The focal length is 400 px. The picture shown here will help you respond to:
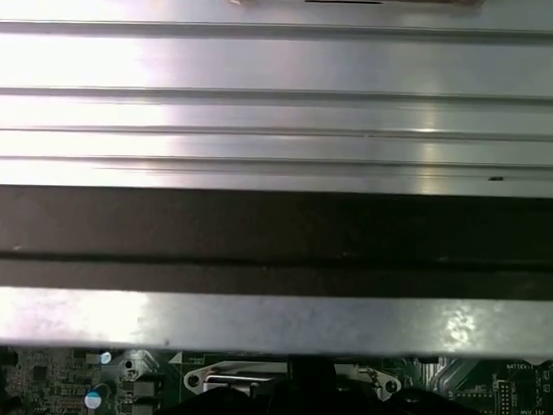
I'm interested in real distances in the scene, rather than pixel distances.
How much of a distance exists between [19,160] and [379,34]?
0.225 m

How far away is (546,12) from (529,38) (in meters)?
0.018

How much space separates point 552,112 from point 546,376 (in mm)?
149

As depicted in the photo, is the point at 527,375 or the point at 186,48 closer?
the point at 527,375

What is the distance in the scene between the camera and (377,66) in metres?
0.229

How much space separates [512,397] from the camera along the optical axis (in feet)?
0.605

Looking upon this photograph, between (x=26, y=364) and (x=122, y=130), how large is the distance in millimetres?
132

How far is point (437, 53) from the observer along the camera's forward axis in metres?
0.229

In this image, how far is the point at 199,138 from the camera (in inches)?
9.21

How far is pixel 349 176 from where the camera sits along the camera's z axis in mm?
231

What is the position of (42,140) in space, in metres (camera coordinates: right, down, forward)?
(-0.139, -0.040, 0.236)

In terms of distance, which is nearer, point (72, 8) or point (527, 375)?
point (527, 375)

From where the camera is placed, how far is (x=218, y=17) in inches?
9.06

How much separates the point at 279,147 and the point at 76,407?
16.9cm

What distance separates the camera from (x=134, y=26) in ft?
0.761

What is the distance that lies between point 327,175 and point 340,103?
1.71 inches

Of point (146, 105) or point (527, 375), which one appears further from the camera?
point (146, 105)

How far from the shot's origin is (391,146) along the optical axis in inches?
9.09

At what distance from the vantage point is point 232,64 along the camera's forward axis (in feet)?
0.758

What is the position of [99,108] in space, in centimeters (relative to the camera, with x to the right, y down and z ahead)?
(-10.5, -5.8, 23.5)

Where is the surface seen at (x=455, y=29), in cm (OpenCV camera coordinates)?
(10.5, -10.5, 22.8)
